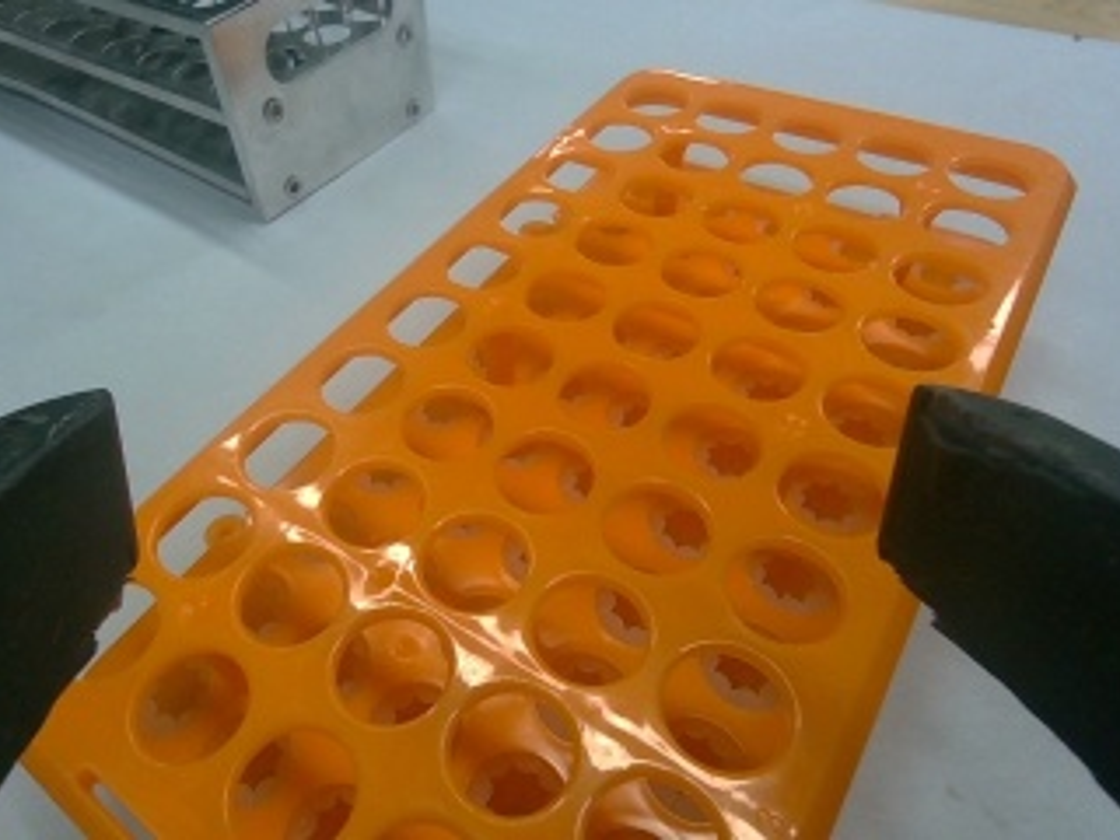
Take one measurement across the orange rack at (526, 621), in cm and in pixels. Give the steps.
Real size ≈ 12.2 cm
Edges: (281, 385), (909, 624)
Size in the image = sqrt((909 - 281)^2 + (624 - 385)^2) = 672 px
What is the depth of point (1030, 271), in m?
0.163
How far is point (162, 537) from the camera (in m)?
0.141
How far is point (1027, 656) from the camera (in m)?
0.070
